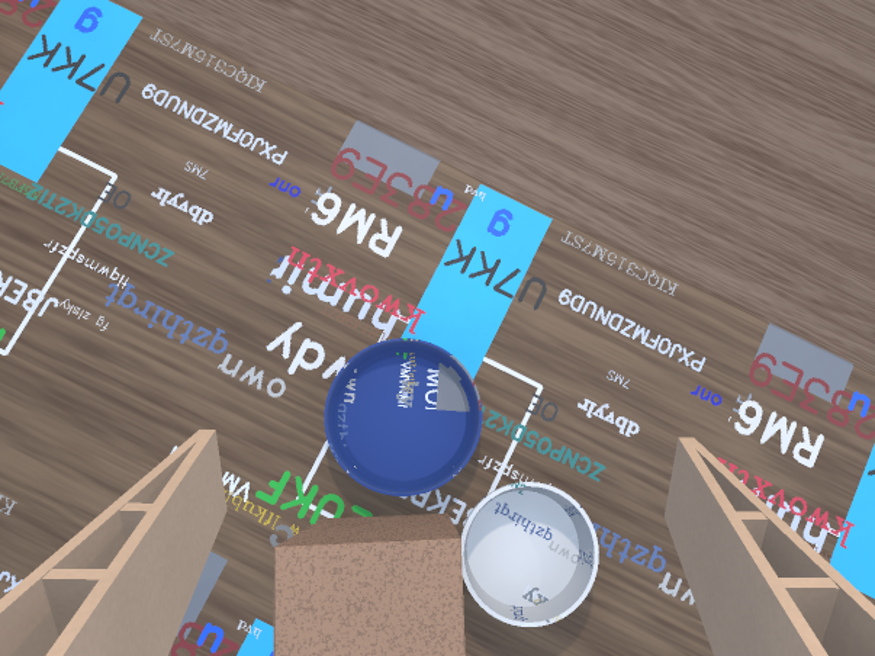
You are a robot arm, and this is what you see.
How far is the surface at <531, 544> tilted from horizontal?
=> 0 deg.
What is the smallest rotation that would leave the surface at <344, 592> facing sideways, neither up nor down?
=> 90 deg.
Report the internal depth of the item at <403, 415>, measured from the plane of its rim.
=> 1.7 cm.
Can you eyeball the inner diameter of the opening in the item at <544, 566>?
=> 7.7 cm.
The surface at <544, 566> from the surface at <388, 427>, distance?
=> 13.0 cm.
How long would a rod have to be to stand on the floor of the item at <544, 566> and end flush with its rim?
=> 2.7 cm.
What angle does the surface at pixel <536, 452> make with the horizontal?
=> 0 deg.
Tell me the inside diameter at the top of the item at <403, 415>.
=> 9.3 cm.
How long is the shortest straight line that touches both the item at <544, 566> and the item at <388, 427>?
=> 2.1 cm.
